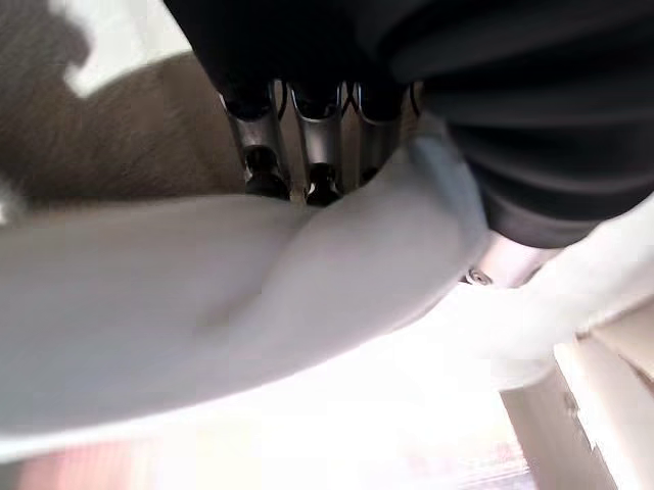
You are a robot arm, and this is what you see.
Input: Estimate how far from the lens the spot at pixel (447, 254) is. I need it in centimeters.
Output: 8.8 centimeters
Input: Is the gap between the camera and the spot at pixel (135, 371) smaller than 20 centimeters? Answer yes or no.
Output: yes
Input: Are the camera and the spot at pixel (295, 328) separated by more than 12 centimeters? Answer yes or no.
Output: no
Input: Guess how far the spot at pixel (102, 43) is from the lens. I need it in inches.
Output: 6.4 inches
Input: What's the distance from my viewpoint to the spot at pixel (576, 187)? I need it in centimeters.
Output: 6.2 centimeters
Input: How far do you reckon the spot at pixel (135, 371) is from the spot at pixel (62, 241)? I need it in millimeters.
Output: 58 millimeters
